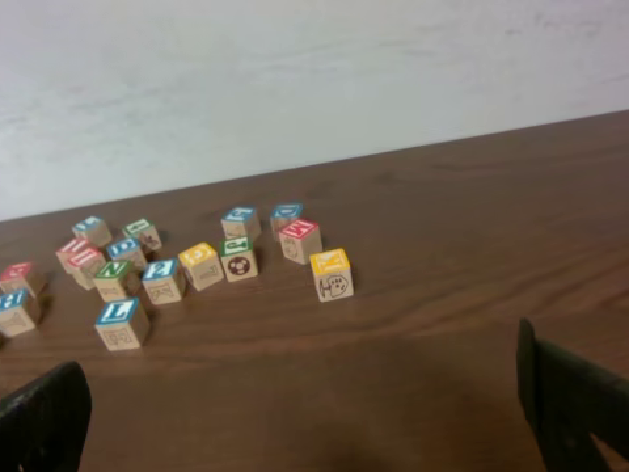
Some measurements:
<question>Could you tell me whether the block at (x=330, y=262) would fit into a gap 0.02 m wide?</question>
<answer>No</answer>
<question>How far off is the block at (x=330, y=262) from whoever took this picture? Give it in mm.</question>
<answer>~361 mm</answer>
